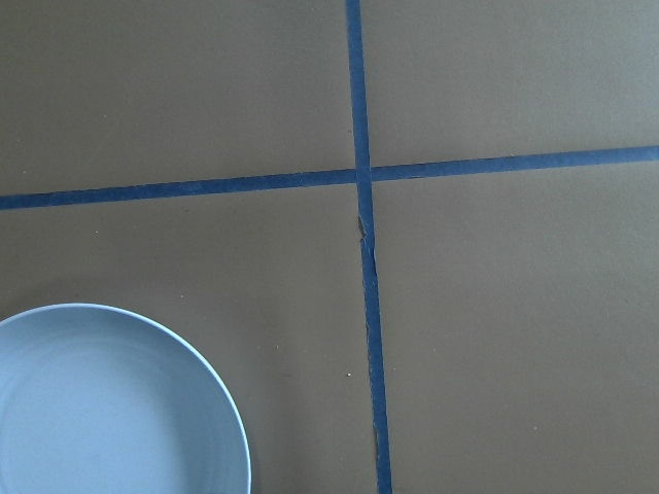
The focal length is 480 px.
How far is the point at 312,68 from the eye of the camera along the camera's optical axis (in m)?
0.335

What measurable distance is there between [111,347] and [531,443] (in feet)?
1.005

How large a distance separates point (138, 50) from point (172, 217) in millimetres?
120

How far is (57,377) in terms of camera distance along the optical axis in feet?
1.108

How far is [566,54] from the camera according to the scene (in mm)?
333

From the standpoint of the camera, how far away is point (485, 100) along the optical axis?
33.4 centimetres

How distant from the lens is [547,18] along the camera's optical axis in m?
0.332

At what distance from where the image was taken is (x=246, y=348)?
0.342 m

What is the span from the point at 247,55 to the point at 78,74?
0.121m

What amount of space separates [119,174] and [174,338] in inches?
4.84

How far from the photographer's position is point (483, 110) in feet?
1.097

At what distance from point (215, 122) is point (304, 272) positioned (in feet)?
0.403

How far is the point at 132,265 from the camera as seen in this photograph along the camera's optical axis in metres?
0.341

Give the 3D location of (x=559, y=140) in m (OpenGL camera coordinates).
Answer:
(0.161, 0.074, -0.334)

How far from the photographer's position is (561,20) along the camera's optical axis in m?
0.332

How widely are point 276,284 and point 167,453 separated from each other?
0.473 ft

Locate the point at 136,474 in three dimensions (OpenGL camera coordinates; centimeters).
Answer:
(-14.0, -16.5, -34.1)

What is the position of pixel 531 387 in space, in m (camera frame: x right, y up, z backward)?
(0.143, -0.101, -0.339)
